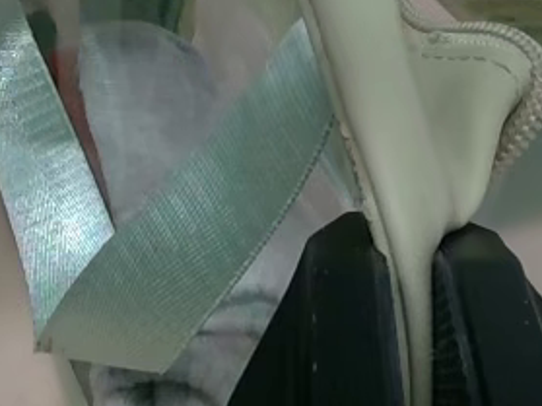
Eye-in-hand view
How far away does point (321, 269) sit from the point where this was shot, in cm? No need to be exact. 8 cm.
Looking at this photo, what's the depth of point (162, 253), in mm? 125 mm.
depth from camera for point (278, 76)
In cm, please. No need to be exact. 11 cm.
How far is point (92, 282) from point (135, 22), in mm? 100 mm.
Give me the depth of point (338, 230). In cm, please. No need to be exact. 8 cm.
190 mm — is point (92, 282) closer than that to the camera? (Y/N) Y.
